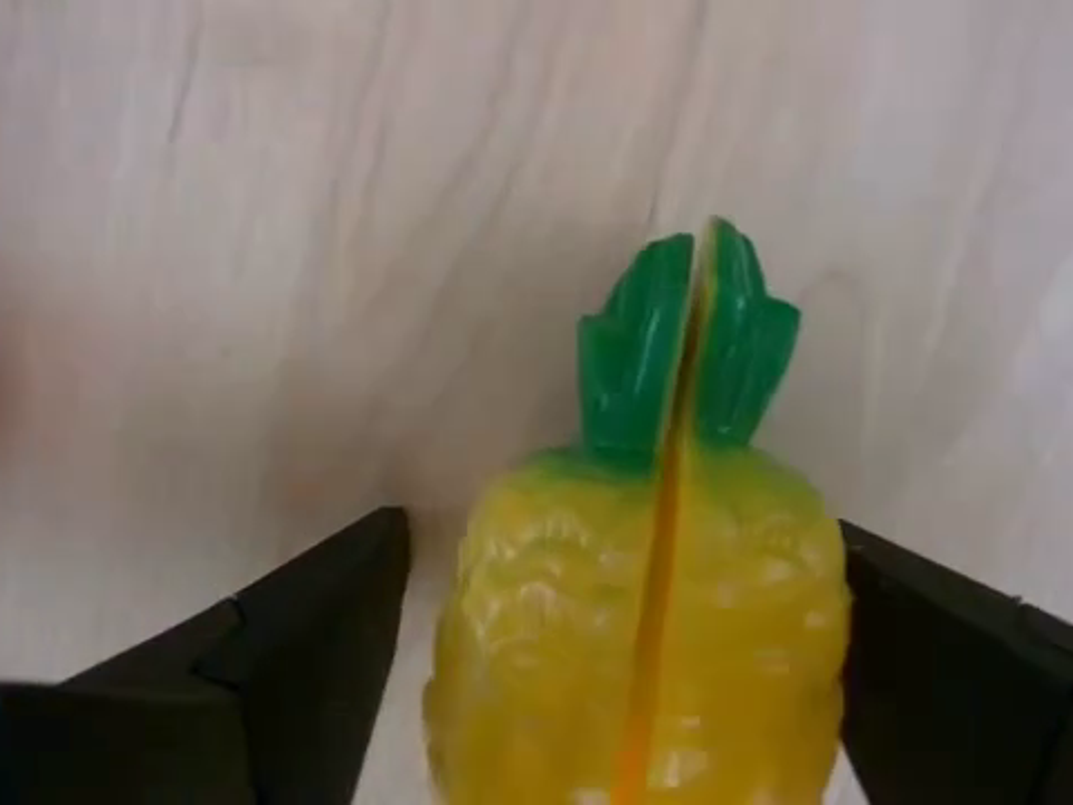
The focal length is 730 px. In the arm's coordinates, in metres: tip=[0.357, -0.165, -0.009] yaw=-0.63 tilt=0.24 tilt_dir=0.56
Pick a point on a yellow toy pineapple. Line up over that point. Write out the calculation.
Yellow toy pineapple: at (649, 604)
Where the gripper would land: (576, 536)
Error right in the image ≈ -0.001 m
Error up in the image ≈ 0.007 m (as if seen from straight overhead; perspective puts the point's pixel below the landing spot)
Image right, in the arm's axes = (cos(yaw), sin(yaw)) = (cos(-0.63), sin(-0.63)) = (0.808, -0.589)
Image up, in the arm's axes = (-sin(yaw), cos(yaw)) = (0.589, 0.808)
Move = error right · image right + error up · image up = -0.001 · (0.808, -0.589) + 0.007 · (0.589, 0.808) = (0.003, 0.006) m
New position = tip + move = (0.357, -0.165) + (0.003, 0.006) = (0.360, -0.159) m
Length of the move = √(0.003² + 0.006²) = 0.007 m
Lined up already (within 0.02 m)? 0.007 < 0.02, so yes
